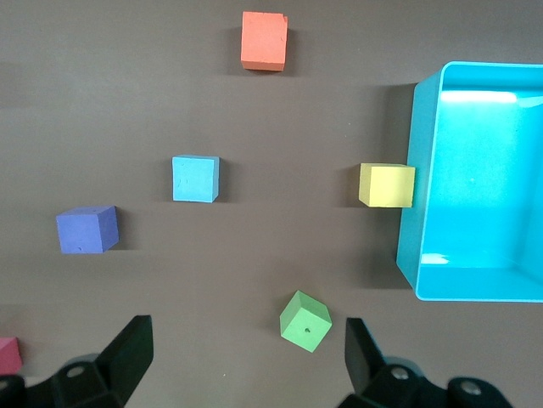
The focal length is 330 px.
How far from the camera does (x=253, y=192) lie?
1.775 feet

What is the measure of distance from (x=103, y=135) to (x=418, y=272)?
523 millimetres

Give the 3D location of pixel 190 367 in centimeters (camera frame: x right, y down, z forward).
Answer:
(-15.5, 30.3, 61.0)

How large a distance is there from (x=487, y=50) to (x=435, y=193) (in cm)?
22.9

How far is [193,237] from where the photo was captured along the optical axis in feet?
1.824

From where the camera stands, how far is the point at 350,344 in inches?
5.36

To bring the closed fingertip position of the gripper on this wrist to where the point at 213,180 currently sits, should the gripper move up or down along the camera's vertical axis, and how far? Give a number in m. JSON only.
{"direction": "up", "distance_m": 0.095}

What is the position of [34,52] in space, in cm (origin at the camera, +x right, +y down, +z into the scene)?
(-36.0, -23.0, 49.0)

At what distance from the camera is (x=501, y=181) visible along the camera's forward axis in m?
0.540

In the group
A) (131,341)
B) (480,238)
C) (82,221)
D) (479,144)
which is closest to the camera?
(131,341)

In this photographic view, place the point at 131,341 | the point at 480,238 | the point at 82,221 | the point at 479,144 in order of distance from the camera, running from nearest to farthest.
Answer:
the point at 131,341, the point at 82,221, the point at 479,144, the point at 480,238

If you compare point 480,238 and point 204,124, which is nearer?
point 204,124

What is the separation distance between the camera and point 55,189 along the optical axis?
534mm

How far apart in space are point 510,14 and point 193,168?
52.3 cm

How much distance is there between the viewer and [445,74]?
0.449 metres

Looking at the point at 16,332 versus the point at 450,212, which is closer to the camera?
the point at 450,212

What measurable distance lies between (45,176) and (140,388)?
1.379 feet

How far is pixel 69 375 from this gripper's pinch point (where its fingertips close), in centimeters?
8.2

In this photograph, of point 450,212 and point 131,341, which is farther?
point 450,212

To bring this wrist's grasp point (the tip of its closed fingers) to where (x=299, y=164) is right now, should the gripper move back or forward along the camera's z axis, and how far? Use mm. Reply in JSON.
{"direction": "forward", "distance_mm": 368}

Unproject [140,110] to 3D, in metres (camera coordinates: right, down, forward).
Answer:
(-0.208, -0.147, 0.510)

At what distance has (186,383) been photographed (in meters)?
0.617

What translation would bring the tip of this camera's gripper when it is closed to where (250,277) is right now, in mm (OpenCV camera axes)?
(-29, 66, 409)

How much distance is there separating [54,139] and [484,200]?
0.708 meters

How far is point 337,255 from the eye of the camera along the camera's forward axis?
1.857 feet

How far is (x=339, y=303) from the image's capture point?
58.5 cm

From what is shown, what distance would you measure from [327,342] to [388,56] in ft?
1.630
